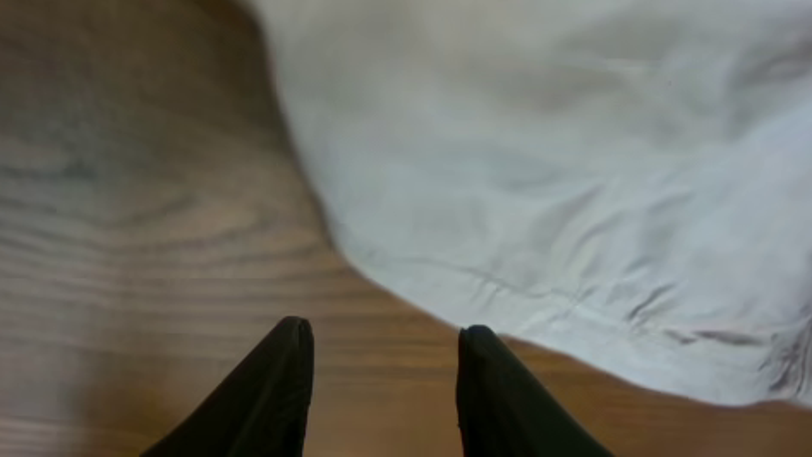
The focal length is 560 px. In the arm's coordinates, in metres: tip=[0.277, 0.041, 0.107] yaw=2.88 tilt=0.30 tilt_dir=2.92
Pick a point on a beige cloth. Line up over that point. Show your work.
Beige cloth: at (601, 26)
Going straight down, the gripper lands at: (285, 102)
Gap right in the picture: about 0.129 m
Gap up in the picture: about 0.021 m
Picture right, in the arm's axes = (cos(yaw), sin(yaw)) = (cos(2.88), sin(2.88)) = (-0.966, 0.259)
Picture up, in the arm's axes = (-sin(yaw), cos(yaw)) = (-0.259, -0.966)
Move = gap right * picture right + gap up * picture up = 0.129 * (-0.966, 0.259) + 0.021 * (-0.259, -0.966) = (-0.130, 0.013) m
Target = tip + move = (0.277, 0.041) + (-0.130, 0.013) = (0.147, 0.054) m
Distance to move = sqrt((-0.130)^2 + 0.013^2) = 0.131 m
Lined up before moving (within 0.02 m)? 0.131 >= 0.02, so no
